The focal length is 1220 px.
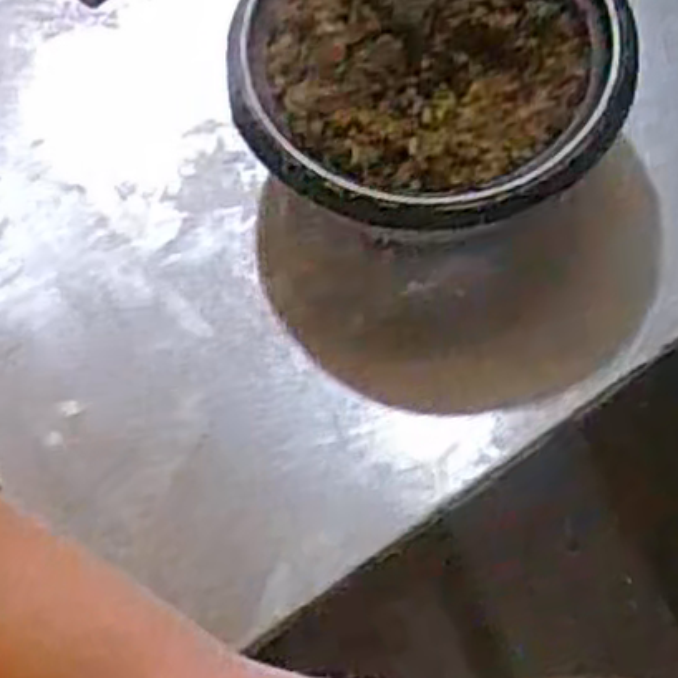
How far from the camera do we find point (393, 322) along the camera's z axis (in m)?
0.646

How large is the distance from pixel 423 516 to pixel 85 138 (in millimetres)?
279

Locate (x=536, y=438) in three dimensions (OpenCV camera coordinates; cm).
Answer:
(9.7, 4.9, 60.3)

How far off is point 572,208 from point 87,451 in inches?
10.74

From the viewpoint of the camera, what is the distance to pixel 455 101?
0.595m

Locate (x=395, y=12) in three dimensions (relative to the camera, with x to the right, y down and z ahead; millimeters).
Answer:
(28, -162, 598)

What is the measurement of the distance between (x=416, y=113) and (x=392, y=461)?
16.9cm

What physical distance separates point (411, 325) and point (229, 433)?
0.116 meters

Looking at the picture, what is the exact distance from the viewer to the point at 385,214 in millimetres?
566

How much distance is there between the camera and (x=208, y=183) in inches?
25.70

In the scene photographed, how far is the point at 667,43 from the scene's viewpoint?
70.9cm

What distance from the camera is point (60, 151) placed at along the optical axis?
2.183 feet

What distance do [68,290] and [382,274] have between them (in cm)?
16.6

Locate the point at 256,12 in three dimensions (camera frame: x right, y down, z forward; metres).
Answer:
(-0.041, -0.159, 0.585)

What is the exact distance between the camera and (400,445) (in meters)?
0.596

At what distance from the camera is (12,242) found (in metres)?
0.650

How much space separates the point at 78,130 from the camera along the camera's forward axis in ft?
2.193

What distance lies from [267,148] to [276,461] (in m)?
0.152
